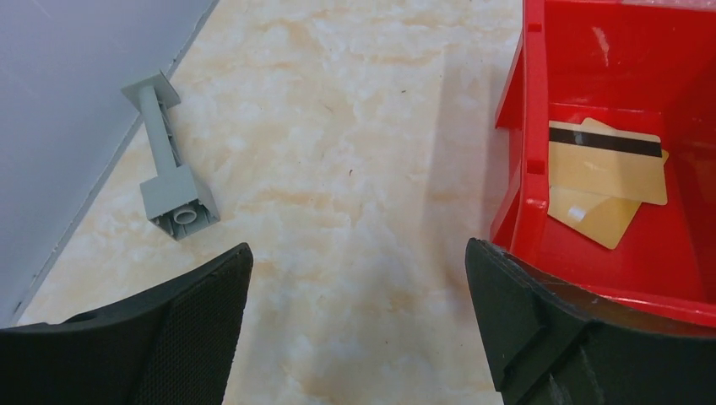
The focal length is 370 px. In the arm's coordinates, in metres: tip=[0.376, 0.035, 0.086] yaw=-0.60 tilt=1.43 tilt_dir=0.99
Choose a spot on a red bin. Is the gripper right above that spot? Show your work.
Red bin: pixel (615, 61)
Where the gripper would land: (374, 300)
Gap right in the image ~ 0.150 m
Gap up in the image ~ 0.126 m
Image right, in the arm's axes = (cos(yaw), sin(yaw)) = (cos(-0.60), sin(-0.60)) = (0.825, -0.565)
Image up, in the arm's axes = (-sin(yaw), cos(yaw)) = (0.565, 0.825)
Move = gap right * image right + gap up * image up = 0.150 * (0.825, -0.565) + 0.126 * (0.565, 0.825) = (0.195, 0.019) m
Goal = tip + move = (0.376, 0.035) + (0.195, 0.019) = (0.571, 0.054) m
Distance to move = sqrt(0.195**2 + 0.019**2) = 0.196 m
Lined up (within 0.02 m)? 0.196 >= 0.02, so no
